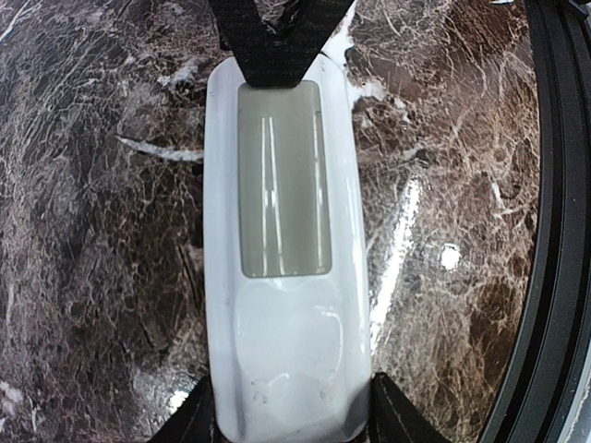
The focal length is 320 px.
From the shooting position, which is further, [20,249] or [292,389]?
[20,249]

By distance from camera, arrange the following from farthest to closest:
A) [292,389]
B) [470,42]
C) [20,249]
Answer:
[470,42] > [20,249] > [292,389]

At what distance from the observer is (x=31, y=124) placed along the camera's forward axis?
0.370 ft

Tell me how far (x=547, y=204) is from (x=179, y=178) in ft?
0.529

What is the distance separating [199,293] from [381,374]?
0.213 ft

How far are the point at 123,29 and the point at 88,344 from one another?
0.145 m

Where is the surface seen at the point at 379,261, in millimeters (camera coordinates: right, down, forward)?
(32, 13, 107)

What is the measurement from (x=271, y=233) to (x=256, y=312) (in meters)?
0.021

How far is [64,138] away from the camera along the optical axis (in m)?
0.112

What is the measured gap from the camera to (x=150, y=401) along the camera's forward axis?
9.4 centimetres

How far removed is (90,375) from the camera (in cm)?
9.4

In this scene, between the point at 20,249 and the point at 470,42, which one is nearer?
the point at 20,249

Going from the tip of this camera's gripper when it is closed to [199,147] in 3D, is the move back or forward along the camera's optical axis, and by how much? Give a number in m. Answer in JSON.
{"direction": "forward", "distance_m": 0.020}

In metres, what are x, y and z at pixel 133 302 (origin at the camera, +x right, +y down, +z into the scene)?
(-0.054, 0.028, 0.101)

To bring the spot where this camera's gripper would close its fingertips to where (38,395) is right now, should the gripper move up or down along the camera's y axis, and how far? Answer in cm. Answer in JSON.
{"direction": "down", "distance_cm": 1.8}

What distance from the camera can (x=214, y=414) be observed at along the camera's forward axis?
86mm

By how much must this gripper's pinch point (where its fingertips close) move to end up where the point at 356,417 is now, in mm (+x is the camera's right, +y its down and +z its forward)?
(18, 4, -11)

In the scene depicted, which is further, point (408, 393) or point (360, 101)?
point (360, 101)

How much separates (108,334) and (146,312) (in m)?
0.019

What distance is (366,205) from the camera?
11.0cm

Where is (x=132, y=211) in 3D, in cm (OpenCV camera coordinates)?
(-5.7, -0.4, 10.7)

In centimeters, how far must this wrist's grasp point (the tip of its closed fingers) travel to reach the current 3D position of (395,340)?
3.9

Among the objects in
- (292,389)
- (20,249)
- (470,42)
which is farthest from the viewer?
(470,42)

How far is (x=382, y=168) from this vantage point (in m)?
0.113

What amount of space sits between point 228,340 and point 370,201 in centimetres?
6.7

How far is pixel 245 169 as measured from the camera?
0.085 metres

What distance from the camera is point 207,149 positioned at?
0.320 ft
